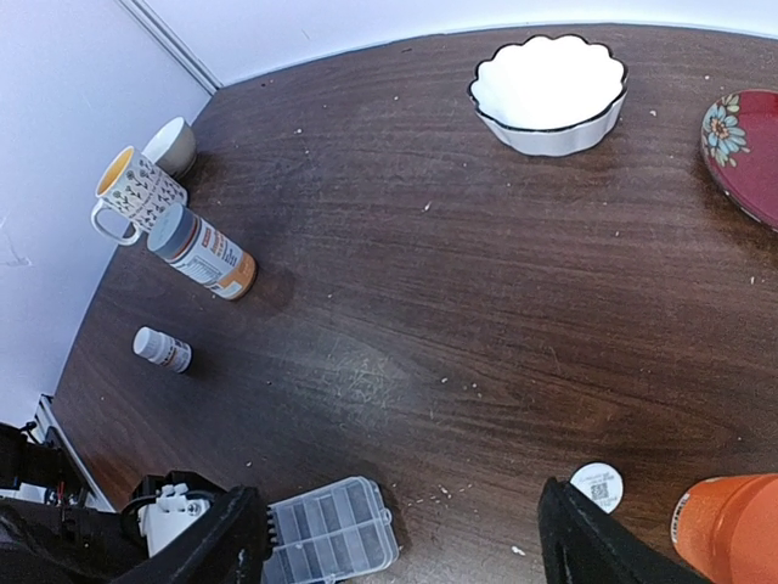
[request] To avoid a collision with the small white bottle, should the gripper sidestep left or right?
[a] right
[b] left
[reply] [a]
[request] fingertips short of the grey cap located at <176, 222> after moving the gripper 400 mm forward?
[a] Yes
[b] No
[reply] [b]
[request] To come in line with the stationary gripper, must the grey cap located at <176, 222> move to the left?
[a] Yes
[b] No
[reply] [b]
[request] To head to the small white bottle, should the grey cap located at <176, 222> move down or up in the image?
[a] down
[b] up
[reply] [a]
